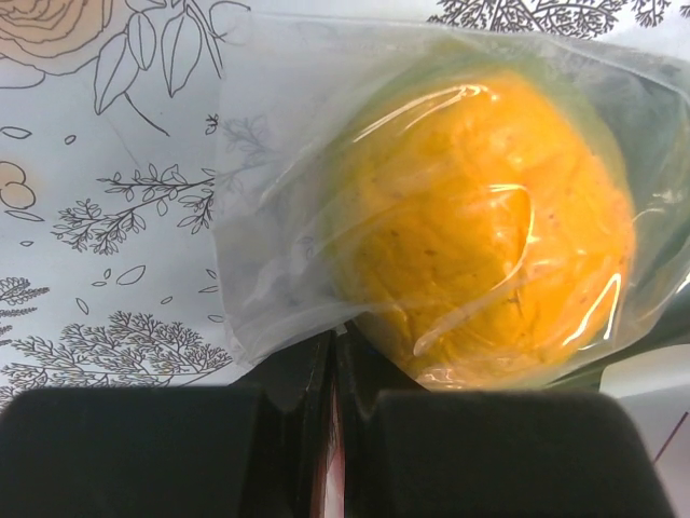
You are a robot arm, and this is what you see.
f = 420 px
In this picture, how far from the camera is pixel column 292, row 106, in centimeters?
~10.3 centimeters.

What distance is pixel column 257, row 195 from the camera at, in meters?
~0.117 meters.

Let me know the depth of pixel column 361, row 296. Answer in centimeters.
~10.8 centimeters.

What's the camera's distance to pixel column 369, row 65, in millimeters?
~99 millimeters.

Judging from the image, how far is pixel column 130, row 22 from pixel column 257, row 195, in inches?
~1.9 inches.

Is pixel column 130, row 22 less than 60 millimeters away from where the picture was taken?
No.

